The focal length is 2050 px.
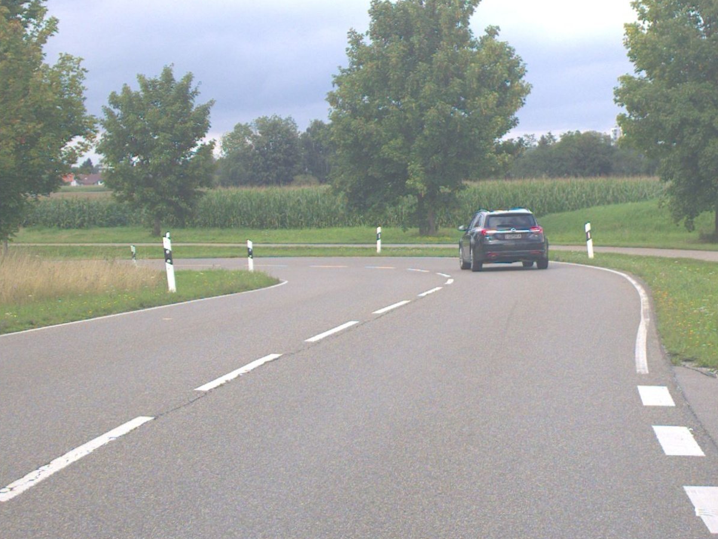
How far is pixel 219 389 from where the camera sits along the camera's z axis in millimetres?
16056

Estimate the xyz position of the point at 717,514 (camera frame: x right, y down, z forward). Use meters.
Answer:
(1.78, 1.21, 10.20)

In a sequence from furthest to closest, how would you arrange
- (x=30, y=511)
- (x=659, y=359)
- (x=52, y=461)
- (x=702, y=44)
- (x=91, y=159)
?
(x=702, y=44), (x=91, y=159), (x=659, y=359), (x=52, y=461), (x=30, y=511)

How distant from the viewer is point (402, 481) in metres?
11.0

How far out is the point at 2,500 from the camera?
10.00m

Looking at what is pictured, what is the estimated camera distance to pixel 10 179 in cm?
4835

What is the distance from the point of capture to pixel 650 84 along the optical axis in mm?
68987

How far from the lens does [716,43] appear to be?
65.7 m

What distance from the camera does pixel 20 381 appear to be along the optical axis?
16.4m

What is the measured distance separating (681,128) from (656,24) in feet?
16.4

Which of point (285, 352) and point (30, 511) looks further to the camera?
point (285, 352)

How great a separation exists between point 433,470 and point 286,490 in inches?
41.1

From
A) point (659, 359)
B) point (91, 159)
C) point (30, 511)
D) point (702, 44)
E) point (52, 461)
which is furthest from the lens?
point (702, 44)

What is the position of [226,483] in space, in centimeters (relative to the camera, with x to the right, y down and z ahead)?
(-70, 112, 1087)

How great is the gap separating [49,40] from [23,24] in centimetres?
546

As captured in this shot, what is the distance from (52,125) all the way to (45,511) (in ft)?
109

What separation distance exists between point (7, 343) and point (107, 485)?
1086 cm

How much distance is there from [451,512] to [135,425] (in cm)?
381

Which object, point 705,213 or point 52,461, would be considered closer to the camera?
point 52,461

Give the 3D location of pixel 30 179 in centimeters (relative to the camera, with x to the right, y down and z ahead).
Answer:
(-769, -210, 4791)

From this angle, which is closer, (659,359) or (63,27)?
(659,359)

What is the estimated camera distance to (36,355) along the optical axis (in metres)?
19.6

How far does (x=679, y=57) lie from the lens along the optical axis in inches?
2691
